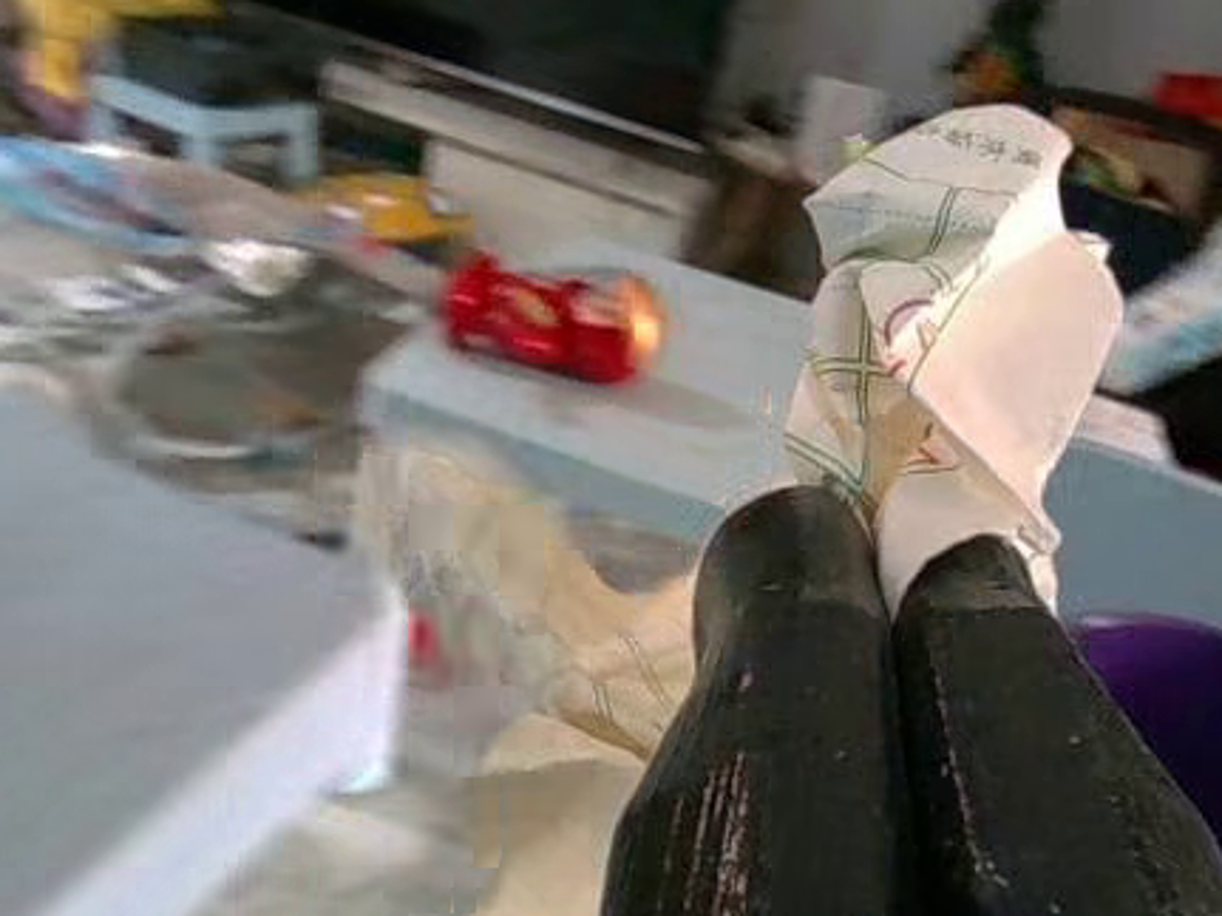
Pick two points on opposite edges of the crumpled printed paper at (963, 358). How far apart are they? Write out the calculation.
Actual size ~ 3.1 cm
Opposite edges: (810, 344), (1101, 371)
Size in the image = sqrt((1101 - 810)**2 + (371 - 344)**2) = 292 px
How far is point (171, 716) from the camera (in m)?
0.261
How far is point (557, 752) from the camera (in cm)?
10.9
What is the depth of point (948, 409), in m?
0.102
